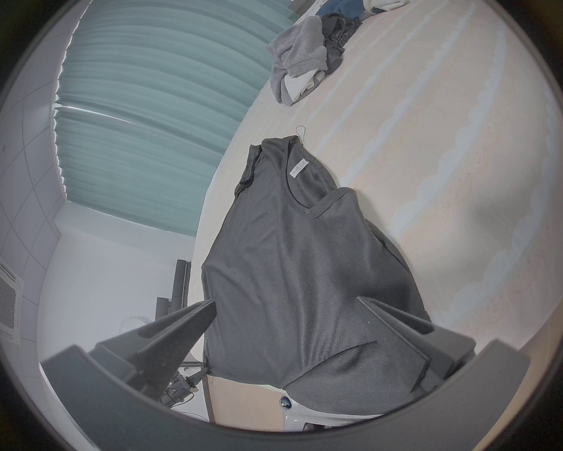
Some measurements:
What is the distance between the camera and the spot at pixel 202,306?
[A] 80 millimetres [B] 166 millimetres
[A]
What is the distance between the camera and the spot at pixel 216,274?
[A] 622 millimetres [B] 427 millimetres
[B]
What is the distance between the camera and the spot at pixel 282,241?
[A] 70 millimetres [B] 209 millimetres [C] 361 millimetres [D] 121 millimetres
[B]
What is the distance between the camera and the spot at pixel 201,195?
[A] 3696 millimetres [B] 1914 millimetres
[B]
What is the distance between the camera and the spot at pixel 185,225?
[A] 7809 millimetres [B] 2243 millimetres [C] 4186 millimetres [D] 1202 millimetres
[B]
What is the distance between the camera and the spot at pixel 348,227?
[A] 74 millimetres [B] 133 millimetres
[B]
